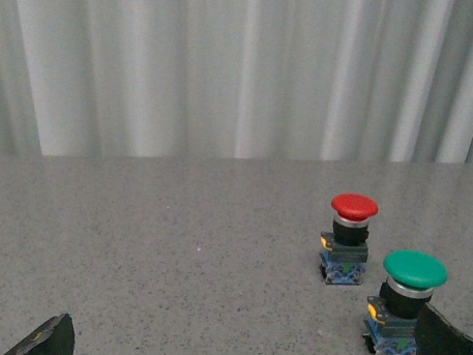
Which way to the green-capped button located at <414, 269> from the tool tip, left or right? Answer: right
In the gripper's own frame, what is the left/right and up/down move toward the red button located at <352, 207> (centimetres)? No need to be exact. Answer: right by 12, then down by 8
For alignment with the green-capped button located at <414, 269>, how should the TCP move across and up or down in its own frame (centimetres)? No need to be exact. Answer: right by 13, then down by 8
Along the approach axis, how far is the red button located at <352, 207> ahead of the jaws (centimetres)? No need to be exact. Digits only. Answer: 23
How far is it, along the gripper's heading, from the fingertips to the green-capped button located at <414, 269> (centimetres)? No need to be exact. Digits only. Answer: 14
